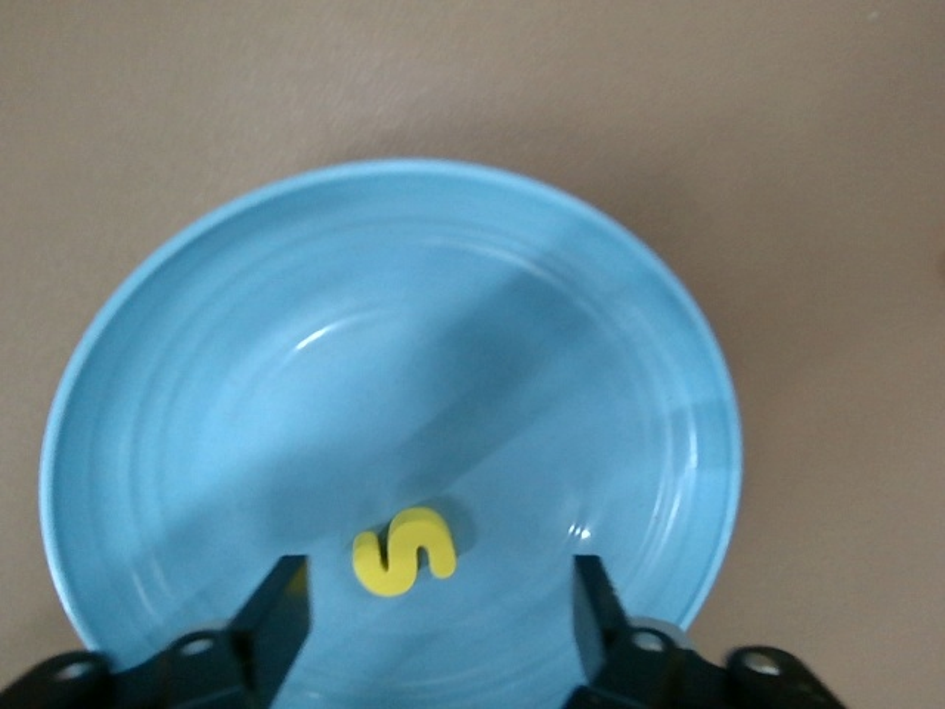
[INFO] L/R of the blue plate @ (372,340) w.r.t. gripper: left
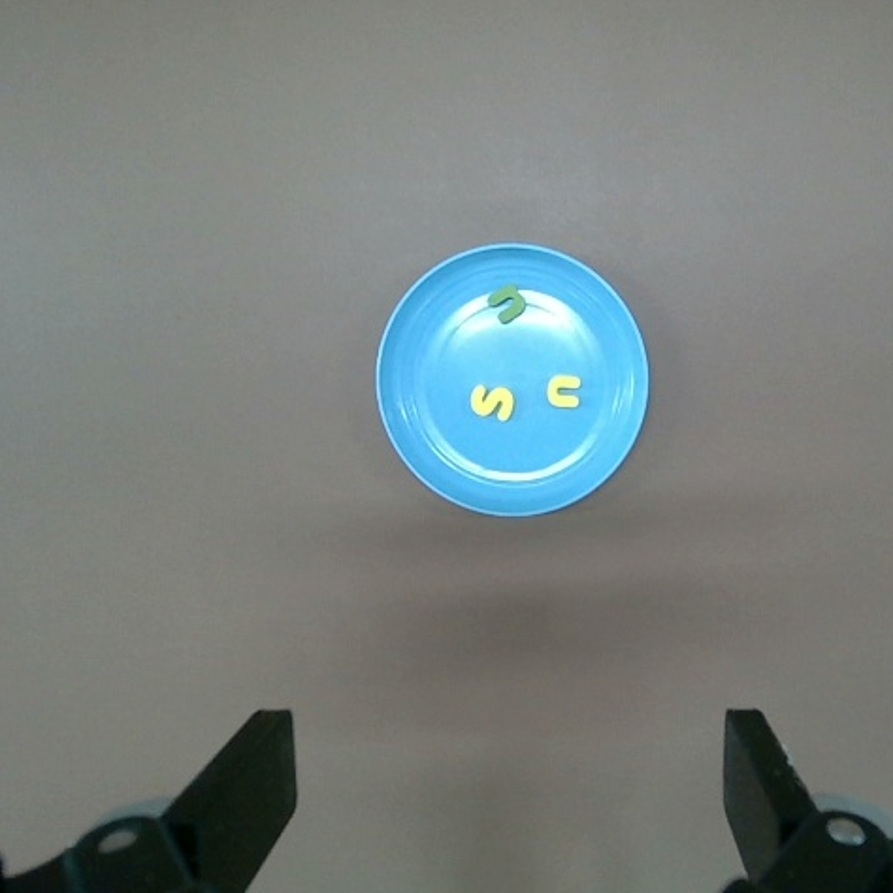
[INFO] L/R of the blue plate @ (511,364) w.r.t. gripper: left
